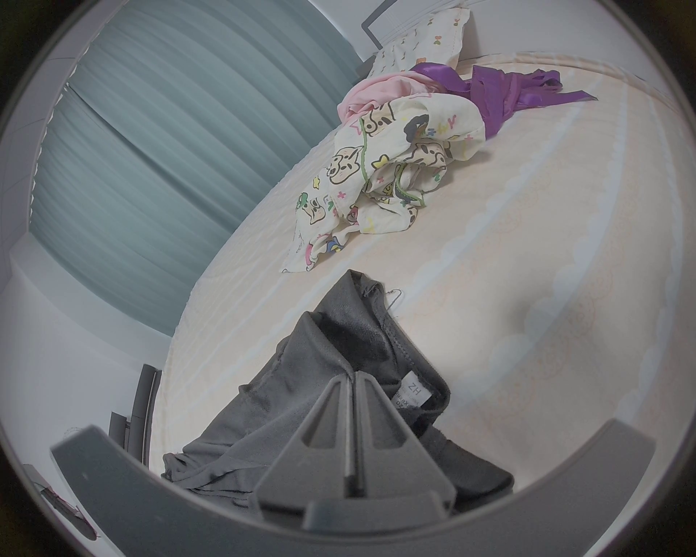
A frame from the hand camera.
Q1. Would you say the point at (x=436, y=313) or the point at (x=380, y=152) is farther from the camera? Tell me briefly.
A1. The point at (x=380, y=152), by depth.

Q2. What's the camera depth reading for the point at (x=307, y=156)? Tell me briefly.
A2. 33.8 inches or so.

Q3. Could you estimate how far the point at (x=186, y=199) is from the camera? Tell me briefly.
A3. Looks like 42.5 inches.

